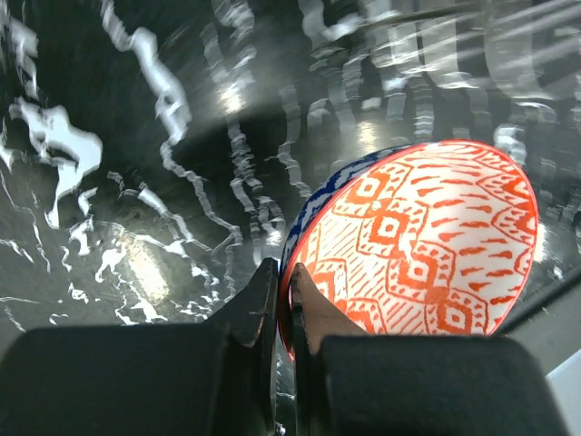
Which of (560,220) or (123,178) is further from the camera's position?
(560,220)

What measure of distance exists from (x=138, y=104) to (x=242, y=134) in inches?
2.17

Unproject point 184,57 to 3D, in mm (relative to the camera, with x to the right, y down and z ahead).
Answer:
(-53, -81, 174)

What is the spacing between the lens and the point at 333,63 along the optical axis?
8.12 inches

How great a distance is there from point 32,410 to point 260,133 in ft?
0.608

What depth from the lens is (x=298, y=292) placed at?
0.350ft

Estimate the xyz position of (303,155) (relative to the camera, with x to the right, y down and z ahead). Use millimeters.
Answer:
(7, -40, 218)

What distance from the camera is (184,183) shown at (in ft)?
0.638

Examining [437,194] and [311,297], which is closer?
[311,297]

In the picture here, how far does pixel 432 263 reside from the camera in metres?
0.180

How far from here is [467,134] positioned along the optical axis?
267 mm

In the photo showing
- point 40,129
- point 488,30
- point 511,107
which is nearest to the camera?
point 40,129

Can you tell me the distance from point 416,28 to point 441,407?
24.4 centimetres

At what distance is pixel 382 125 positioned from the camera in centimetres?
23.4

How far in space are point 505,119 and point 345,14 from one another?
164 mm

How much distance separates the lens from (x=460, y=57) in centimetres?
24.2

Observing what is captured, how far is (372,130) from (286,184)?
2.70 inches

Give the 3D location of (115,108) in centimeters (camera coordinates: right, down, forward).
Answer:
(-8.5, -5.4, 16.9)

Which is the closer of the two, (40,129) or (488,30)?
(40,129)

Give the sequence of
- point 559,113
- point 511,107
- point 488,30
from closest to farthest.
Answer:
point 488,30, point 511,107, point 559,113

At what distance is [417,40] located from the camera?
0.223 metres

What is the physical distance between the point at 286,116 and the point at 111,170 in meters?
0.099

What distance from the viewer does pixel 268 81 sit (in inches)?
7.65

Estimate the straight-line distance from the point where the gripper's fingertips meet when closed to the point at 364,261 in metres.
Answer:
0.050

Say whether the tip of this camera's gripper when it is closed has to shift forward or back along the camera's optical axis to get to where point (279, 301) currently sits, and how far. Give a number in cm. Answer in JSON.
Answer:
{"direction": "back", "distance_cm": 3.1}

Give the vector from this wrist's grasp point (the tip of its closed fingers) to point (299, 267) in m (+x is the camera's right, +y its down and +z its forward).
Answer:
(0.004, -0.003, -0.027)

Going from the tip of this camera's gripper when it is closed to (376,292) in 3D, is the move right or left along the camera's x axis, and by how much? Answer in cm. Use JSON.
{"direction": "right", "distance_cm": 4.5}
